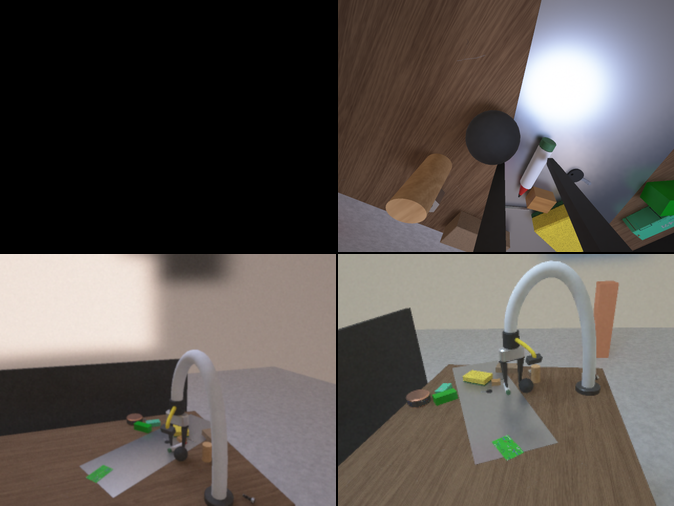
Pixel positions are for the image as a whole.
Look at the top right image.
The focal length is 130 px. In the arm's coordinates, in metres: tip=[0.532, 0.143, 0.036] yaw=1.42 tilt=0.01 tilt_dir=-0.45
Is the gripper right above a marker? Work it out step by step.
Marker: at (536, 164)
Going straight down, the gripper lands at: (523, 148)
Gap right in the image ≈ 0.016 m
Gap up in the image ≈ -0.013 m
Image right, in the arm's axes = (cos(yaw), sin(yaw)) = (cos(1.42), sin(1.42)) = (0.150, 0.989)
Image up, in the arm's axes = (-sin(yaw), cos(yaw)) = (-0.989, 0.150)
Move = gap right × image right + gap up × image up = 0.016 × (0.150, 0.989) + (-0.013) × (-0.989, 0.150) = (0.015, 0.014) m
Target = tip + move = (0.532, 0.143) + (0.015, 0.014) = (0.547, 0.157) m
Distance to move = √(0.015² + 0.014²) = 0.021 m
Lined up (within 0.02 m)? 0.021 ≥ 0.02, so no
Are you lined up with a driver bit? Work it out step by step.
Driver bit: at (516, 208)
Going straight down, the gripper lands at: (523, 148)
Gap right in the image ≈ -0.003 m
Gap up in the image ≈ -0.120 m
Image right, in the arm's axes = (cos(yaw), sin(yaw)) = (cos(1.42), sin(1.42)) = (0.150, 0.989)
Image up, in the arm's axes = (-sin(yaw), cos(yaw)) = (-0.989, 0.150)
Move = gap right × image right + gap up × image up = -0.003 × (0.150, 0.989) + (-0.120) × (-0.989, 0.150) = (0.118, -0.021) m
Target = tip + move = (0.532, 0.143) + (0.118, -0.021) = (0.650, 0.122) m
Distance to move = √(0.118² + (-0.021)²) = 0.120 m
Lined up (within 0.02 m)? 0.120 ≥ 0.02, so no
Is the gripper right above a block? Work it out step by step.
Block: at (540, 200)
Going straight down, the gripper lands at: (523, 148)
Gap right in the image ≈ 0.029 m
Gap up in the image ≈ -0.080 m
Image right, in the arm's axes = (cos(yaw), sin(yaw)) = (cos(1.42), sin(1.42)) = (0.150, 0.989)
Image up, in the arm's axes = (-sin(yaw), cos(yaw)) = (-0.989, 0.150)
Move = gap right × image right + gap up × image up = 0.029 × (0.150, 0.989) + (-0.080) × (-0.989, 0.150) = (0.083, 0.017) m
Target = tip + move = (0.532, 0.143) + (0.083, 0.017) = (0.615, 0.160) m
Distance to move = √(0.083² + 0.017²) = 0.085 m
Lined up (within 0.02 m)? 0.085 ≥ 0.02, so no
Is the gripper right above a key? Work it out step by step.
Key: at (577, 176)
Going straight down, the gripper lands at: (523, 148)
Gap right in the image ≈ 0.087 m
Gap up in the image ≈ -0.047 m
Image right, in the arm's axes = (cos(yaw), sin(yaw)) = (cos(1.42), sin(1.42)) = (0.150, 0.989)
Image up, in the arm's axes = (-sin(yaw), cos(yaw)) = (-0.989, 0.150)
Move = gap right × image right + gap up × image up = 0.087 × (0.150, 0.989) + (-0.047) × (-0.989, 0.150) = (0.060, 0.079) m
Target = tip + move = (0.532, 0.143) + (0.060, 0.079) = (0.592, 0.222) m
Distance to move = √(0.060² + 0.079²) = 0.099 m
Lined up (within 0.02 m)? 0.099 ≥ 0.02, so no
